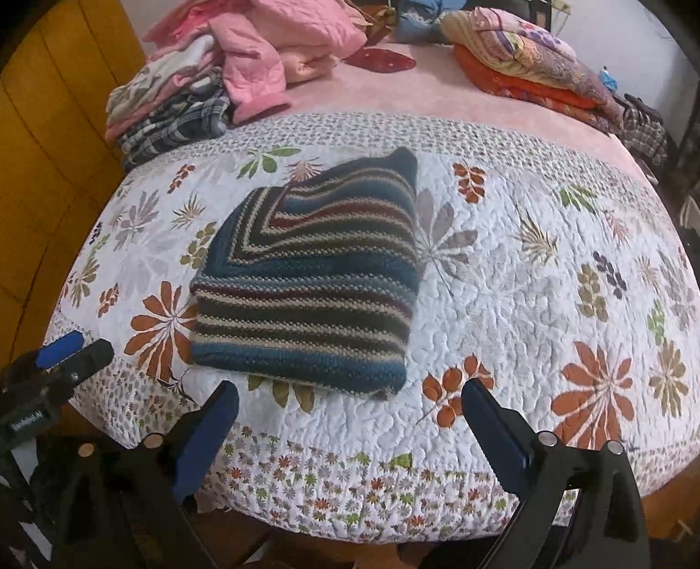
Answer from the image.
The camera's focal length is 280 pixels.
Locate a floral quilt with one point. column 530, row 283
Is point column 384, row 385 in excess of 0.09 metres from the lens? True or false? true
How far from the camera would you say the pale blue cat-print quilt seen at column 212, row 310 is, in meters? I don't see any pale blue cat-print quilt in this image.
Find the depth of point column 417, row 98. [meters] I'd estimate 0.572 metres.
